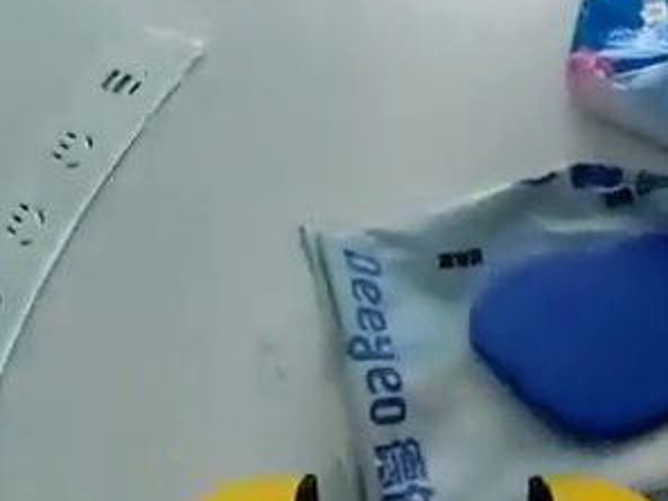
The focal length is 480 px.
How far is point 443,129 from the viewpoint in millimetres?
200

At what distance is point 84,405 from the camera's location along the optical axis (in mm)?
176

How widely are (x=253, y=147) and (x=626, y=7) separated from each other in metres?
0.20

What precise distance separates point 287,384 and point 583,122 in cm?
17.2

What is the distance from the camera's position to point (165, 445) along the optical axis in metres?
0.17

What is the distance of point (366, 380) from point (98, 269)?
5.22 inches

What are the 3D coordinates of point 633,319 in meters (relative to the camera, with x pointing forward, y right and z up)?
(0.146, 0.106, -0.025)

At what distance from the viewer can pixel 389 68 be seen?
216 millimetres

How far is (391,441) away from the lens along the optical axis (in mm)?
134

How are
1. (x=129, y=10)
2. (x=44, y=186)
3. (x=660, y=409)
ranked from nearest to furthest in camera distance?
(x=660, y=409)
(x=44, y=186)
(x=129, y=10)

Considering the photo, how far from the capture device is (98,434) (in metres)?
0.17

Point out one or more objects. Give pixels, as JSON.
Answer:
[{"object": "clear wipe packet", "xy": [560, 357]}]

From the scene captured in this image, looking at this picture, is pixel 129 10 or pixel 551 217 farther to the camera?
pixel 129 10

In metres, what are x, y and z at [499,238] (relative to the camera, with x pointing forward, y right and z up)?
(0.165, 0.059, 0.004)

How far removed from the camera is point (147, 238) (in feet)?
0.65

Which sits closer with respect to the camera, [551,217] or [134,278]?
[551,217]

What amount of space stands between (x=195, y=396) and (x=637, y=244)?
0.18 meters

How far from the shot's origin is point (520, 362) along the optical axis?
146 mm
